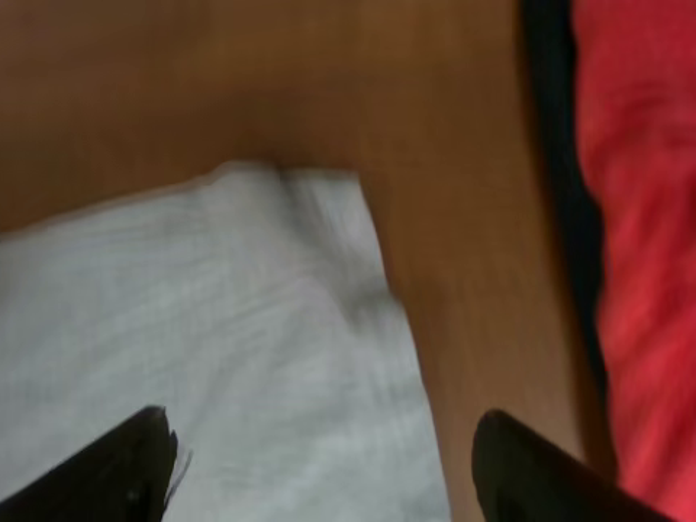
Q1. The point at x=432, y=473 and the point at x=166, y=47: which one is nearer to the camera?
A1. point at x=432, y=473

Q2. Need to know the nearer one: the point at x=576, y=280 or the point at x=332, y=42.
A2. point at x=576, y=280

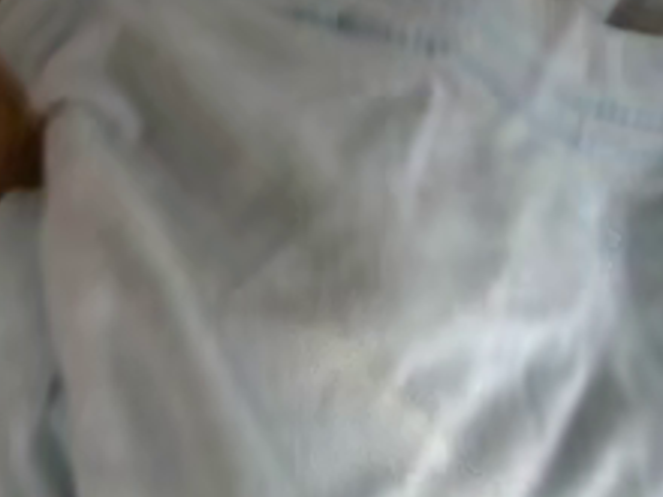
Q3. The point at x=97, y=423 and the point at x=574, y=7: which one is nearer to the camera?
A3. point at x=97, y=423

Q4. Need to know the nearer one: the point at x=507, y=16 or the point at x=143, y=164.
A4. point at x=143, y=164

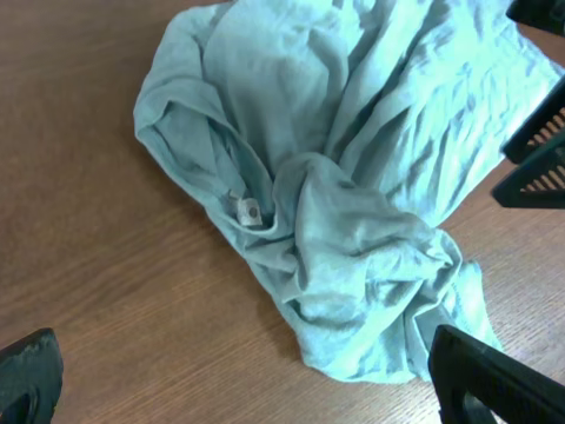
Q5. Need to know the nearer one: the point at x=328, y=231 or the point at x=277, y=32.
A5. point at x=328, y=231

